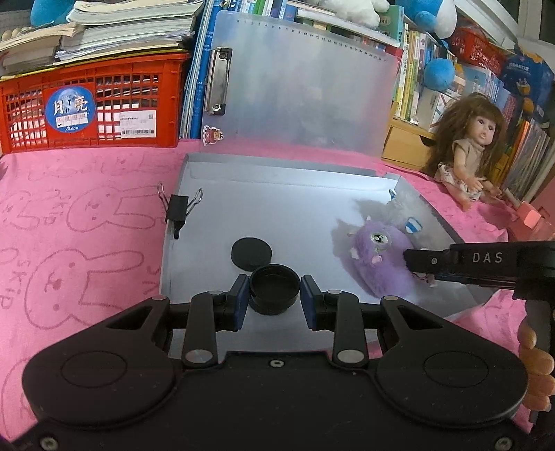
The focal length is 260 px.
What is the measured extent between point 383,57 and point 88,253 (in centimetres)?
49.0

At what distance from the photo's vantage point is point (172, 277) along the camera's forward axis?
0.567 feet

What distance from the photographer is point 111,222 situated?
0.206 metres

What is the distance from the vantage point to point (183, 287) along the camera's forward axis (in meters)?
0.169

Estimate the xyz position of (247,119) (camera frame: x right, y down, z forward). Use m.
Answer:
(-0.042, -0.146, 0.360)

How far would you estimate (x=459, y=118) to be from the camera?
401mm

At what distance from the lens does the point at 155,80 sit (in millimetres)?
295

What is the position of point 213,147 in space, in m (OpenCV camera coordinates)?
(-0.090, -0.102, 0.354)

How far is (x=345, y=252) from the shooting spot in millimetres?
235

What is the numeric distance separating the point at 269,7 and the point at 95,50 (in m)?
0.262

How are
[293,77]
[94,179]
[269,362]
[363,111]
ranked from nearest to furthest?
[269,362]
[94,179]
[293,77]
[363,111]

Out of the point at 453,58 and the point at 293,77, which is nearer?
the point at 293,77

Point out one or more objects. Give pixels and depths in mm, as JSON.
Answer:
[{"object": "black lid", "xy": [252, 252], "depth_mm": 206}, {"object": "black cup", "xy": [274, 288], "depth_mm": 166}, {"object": "open grey box", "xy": [222, 211], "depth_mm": 244}]

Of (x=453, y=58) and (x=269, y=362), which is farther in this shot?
(x=453, y=58)

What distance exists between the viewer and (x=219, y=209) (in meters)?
0.246

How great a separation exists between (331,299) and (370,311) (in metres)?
0.017

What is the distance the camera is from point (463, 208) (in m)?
0.394

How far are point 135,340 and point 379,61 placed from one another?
1.557ft
